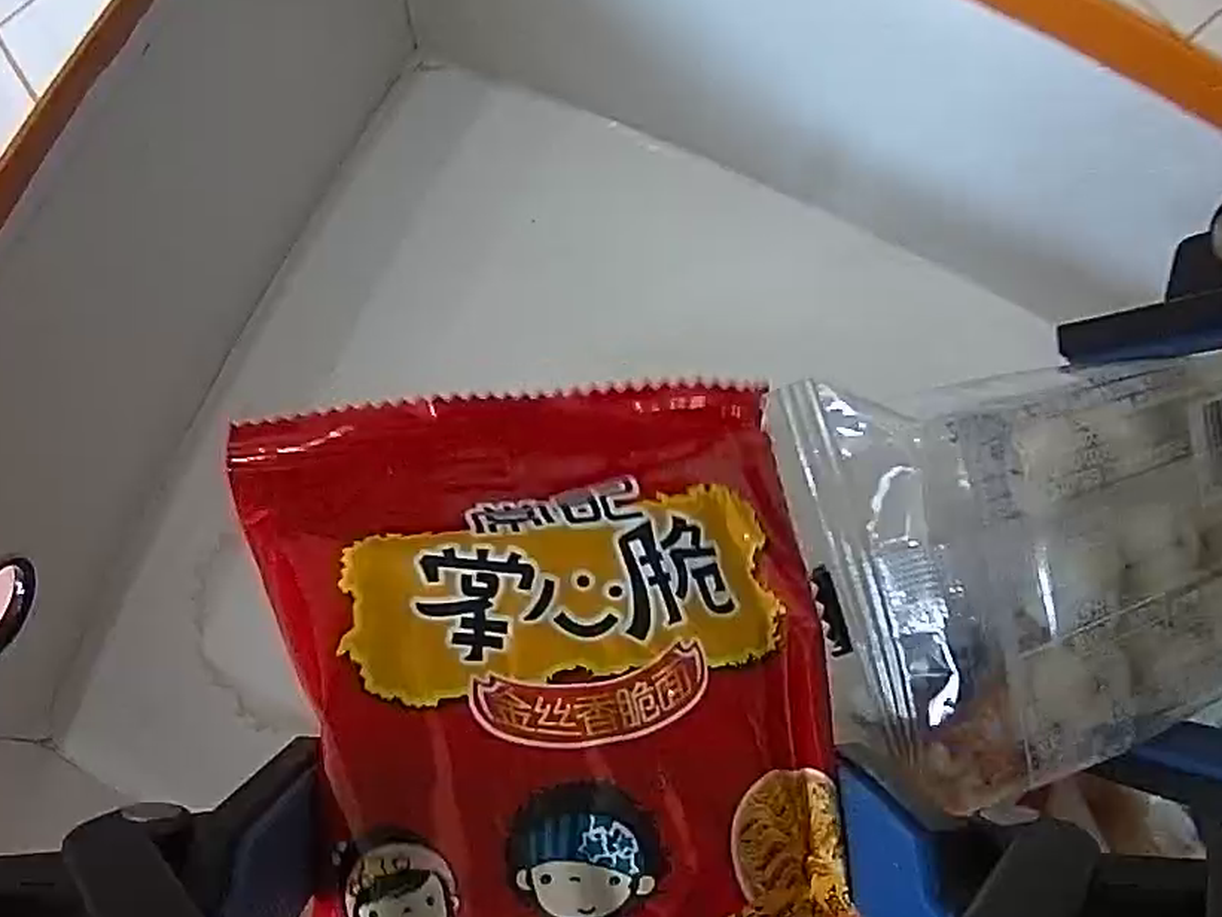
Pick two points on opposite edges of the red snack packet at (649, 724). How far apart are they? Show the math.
Actual size ≈ 6.5 cm
Edge pixels: (325, 771), (826, 699)
Size in pixels = √((826 − 325)² + (771 − 699)²) = 506 px
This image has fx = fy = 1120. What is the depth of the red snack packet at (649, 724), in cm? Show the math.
Depth = focal length × actual size ÷ size in pixels = 1120 × 6.5 ÷ 506 = 14.4 cm
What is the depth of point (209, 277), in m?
0.239
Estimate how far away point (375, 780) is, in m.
0.132
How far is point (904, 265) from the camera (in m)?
0.274
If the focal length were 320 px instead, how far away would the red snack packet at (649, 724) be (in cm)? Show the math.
Depth = focal length × actual size ÷ size in pixels = 320 × 6.5 ÷ 506 = 4.1 cm
